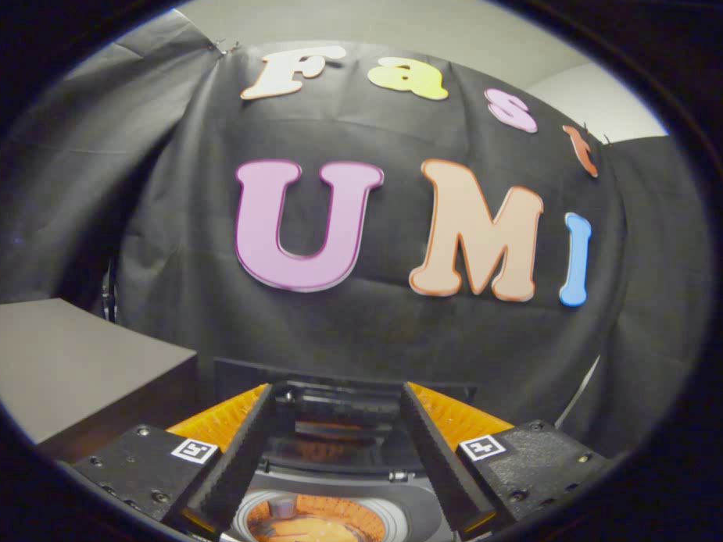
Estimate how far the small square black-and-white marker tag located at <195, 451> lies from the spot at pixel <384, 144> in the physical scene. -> 0.572 m.
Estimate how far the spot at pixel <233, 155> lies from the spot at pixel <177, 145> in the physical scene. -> 0.174 m.
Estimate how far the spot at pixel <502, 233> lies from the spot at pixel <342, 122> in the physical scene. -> 0.432 m.
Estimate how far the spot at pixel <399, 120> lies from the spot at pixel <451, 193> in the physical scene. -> 0.228 m.
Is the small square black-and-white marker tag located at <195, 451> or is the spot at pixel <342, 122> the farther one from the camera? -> The spot at pixel <342, 122>.
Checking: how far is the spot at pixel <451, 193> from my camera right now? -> 0.462 m.
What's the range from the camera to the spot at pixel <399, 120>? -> 0.473 m.
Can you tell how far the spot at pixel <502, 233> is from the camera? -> 0.471 m.
